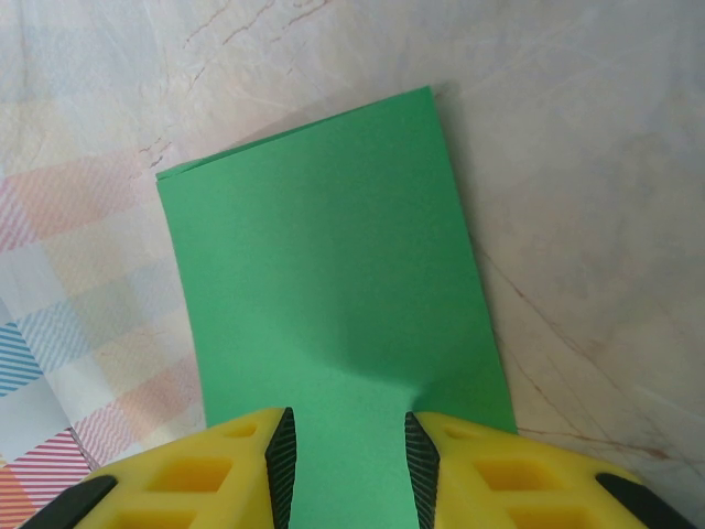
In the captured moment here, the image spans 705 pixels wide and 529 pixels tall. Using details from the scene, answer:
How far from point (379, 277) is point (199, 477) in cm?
4.6

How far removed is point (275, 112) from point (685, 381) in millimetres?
76

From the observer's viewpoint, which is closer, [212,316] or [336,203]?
[336,203]

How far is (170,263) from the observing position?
14.1 cm

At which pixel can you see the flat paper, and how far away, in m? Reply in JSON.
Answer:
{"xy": [332, 277], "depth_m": 0.086}

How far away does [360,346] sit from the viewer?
8.9 cm

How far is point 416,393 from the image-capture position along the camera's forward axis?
0.277ft

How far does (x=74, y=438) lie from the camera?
60.0 centimetres

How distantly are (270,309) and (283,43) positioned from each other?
0.191 ft

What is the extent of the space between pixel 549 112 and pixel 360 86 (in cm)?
2.9

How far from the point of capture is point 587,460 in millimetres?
66

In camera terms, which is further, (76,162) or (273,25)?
(76,162)

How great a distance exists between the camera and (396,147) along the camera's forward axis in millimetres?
66

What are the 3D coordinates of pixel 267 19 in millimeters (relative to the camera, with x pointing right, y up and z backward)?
(-14, 42, -73)

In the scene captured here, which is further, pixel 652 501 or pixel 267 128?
pixel 267 128

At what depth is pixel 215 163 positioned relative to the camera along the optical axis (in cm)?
9.7

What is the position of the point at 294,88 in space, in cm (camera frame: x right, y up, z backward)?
(-0.9, 3.1, -7.6)

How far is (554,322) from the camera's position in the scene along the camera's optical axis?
2.42 inches
